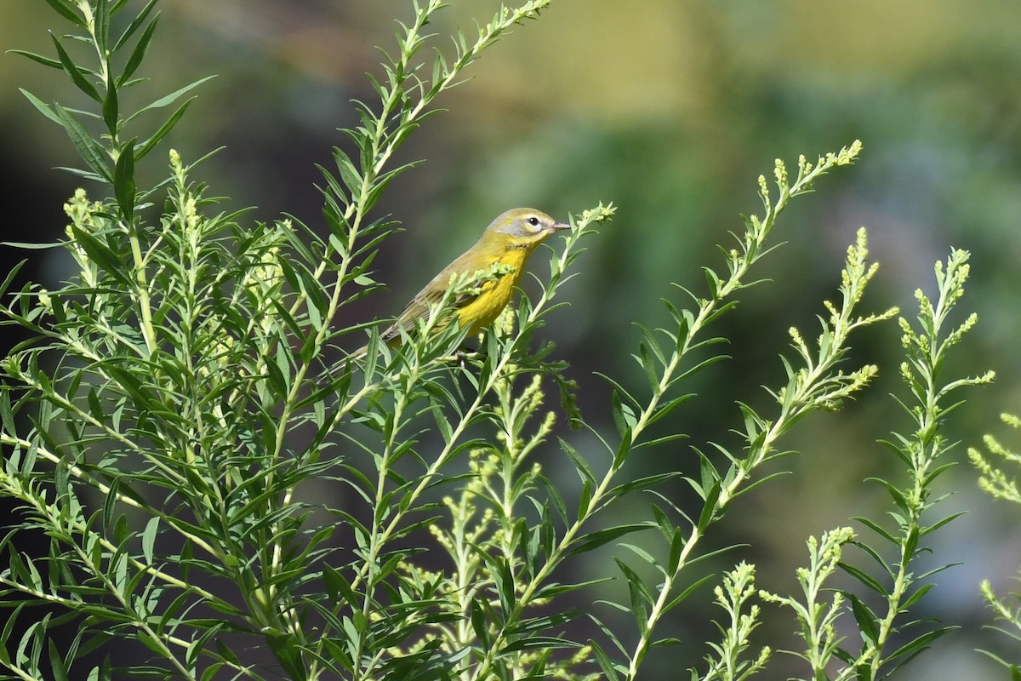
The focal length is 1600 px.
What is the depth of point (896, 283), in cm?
74.2
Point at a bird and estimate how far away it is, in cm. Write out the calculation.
Pixel: (473, 261)
Edge pixels: (356, 355), (552, 219)
Span in the image = sqrt((552 - 356)^2 + (355 - 219)^2) = 239 px
True span: about 9.2 cm
Distance = focal length * true span / span in the image = 1600 * 9.2 / 239 = 61.6 cm
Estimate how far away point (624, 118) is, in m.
0.79
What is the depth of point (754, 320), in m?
0.72
